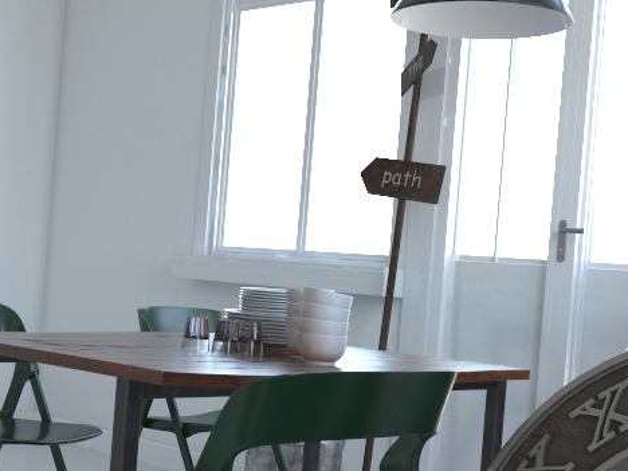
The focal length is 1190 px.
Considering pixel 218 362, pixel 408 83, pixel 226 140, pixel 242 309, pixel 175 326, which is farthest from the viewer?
pixel 226 140

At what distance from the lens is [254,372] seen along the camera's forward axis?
2.91 meters

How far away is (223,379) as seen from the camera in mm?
2759

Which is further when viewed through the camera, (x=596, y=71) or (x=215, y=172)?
(x=215, y=172)

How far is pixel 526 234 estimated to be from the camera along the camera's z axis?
17.6 feet

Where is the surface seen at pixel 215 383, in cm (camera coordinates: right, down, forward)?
(-23, 34, 274)

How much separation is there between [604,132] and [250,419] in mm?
3271

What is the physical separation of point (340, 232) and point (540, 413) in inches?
146

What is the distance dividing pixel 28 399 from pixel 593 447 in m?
5.79

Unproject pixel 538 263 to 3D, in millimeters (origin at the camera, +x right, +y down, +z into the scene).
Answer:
(965, 125, 5286)

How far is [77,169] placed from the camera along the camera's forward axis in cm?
746

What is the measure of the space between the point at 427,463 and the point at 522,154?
1.46m

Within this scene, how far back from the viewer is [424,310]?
558 centimetres

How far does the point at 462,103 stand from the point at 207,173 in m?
1.66

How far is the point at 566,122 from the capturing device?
17.0ft

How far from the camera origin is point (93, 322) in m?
7.24

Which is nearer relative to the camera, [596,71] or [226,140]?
[596,71]

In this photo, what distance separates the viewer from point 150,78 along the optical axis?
704cm

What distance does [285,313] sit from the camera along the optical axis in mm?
3708

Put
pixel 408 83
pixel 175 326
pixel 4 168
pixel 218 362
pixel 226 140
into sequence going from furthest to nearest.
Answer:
pixel 4 168 → pixel 226 140 → pixel 408 83 → pixel 175 326 → pixel 218 362

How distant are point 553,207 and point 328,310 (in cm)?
213

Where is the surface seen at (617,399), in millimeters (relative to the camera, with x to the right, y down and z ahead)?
(568, 309, 2302)
